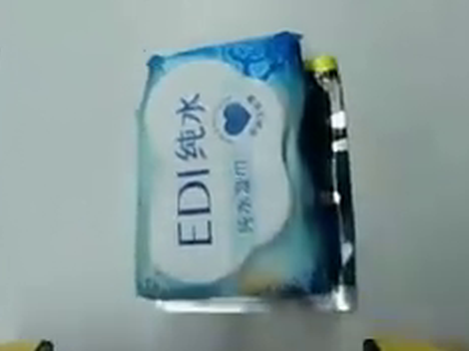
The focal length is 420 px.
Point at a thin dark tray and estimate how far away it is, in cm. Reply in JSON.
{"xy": [338, 178], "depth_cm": 24.4}
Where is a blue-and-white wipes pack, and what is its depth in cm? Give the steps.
Pixel: (230, 172)
Edge pixels: (219, 47), (233, 296)
Apparent size = sqrt((233 - 219)^2 + (296 - 47)^2) = 249 px
Physical size: about 12.4 cm
Distance = focal length * physical size / apparent size = 420 * 12.4 / 249 = 20.9 cm
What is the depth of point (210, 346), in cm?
23.5
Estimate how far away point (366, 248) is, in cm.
23.2
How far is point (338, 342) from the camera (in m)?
0.22
